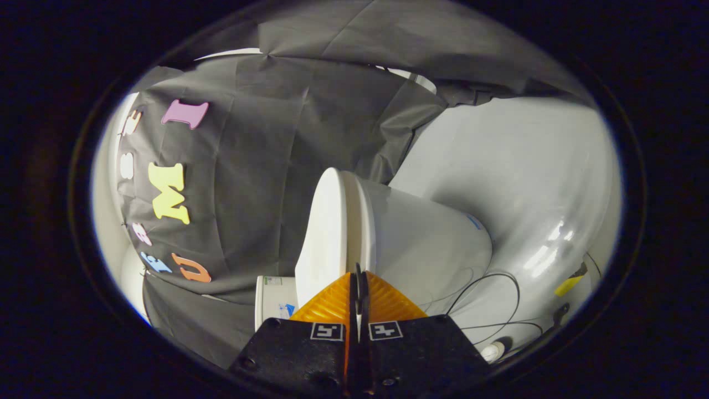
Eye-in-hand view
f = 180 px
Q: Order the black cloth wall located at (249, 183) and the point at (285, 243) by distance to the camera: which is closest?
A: The black cloth wall located at (249, 183).
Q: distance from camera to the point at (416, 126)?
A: Around 87.8 centimetres.
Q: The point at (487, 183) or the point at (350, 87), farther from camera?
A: The point at (350, 87).
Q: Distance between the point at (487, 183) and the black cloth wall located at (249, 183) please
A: Around 107.8 centimetres.
